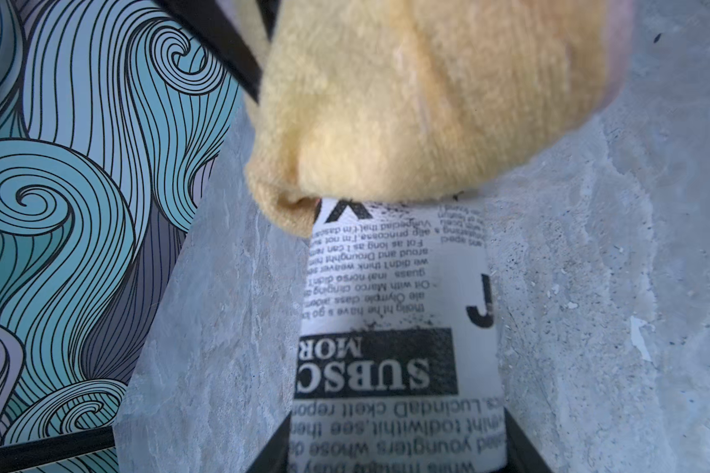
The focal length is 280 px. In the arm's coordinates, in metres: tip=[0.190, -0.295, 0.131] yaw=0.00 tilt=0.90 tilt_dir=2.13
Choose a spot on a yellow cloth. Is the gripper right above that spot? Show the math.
Yellow cloth: pixel (414, 95)
Going straight down, the gripper lands at: (398, 418)
Offset right in the picture ≈ 0.035 m
Offset up in the picture ≈ 0.069 m
Picture right, in the arm's axes = (cos(yaw), sin(yaw)) = (cos(0.00), sin(0.00)) = (1.000, 0.000)
Picture up, in the arm's axes = (-sin(yaw), cos(yaw)) = (0.000, 1.000)
Move = offset right * picture right + offset up * picture up = 0.035 * (1.000, 0.000) + 0.069 * (0.000, 1.000) = (0.035, 0.069) m
Target = tip + move = (0.190, -0.295) + (0.035, 0.069) = (0.225, -0.226) m
Distance to move = sqrt(0.035^2 + 0.069^2) = 0.077 m
Lined up (within 0.02 m)? 0.077 >= 0.02, so no
